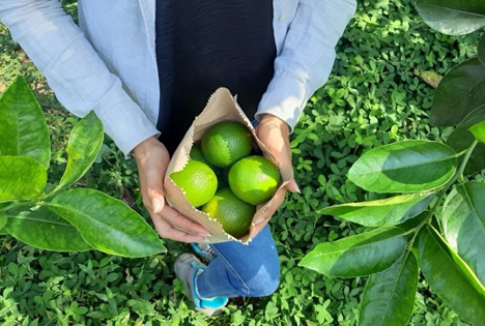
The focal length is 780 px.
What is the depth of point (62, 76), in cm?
102.3
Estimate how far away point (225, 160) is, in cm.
99.0
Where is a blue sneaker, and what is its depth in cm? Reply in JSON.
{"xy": [189, 280], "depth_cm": 147.4}
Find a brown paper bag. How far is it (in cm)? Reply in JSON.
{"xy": [182, 154], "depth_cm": 91.5}
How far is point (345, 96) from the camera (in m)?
1.723
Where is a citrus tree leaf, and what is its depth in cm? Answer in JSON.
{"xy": [107, 223], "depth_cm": 73.0}
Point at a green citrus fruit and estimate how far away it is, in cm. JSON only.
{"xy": [230, 212], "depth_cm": 96.6}
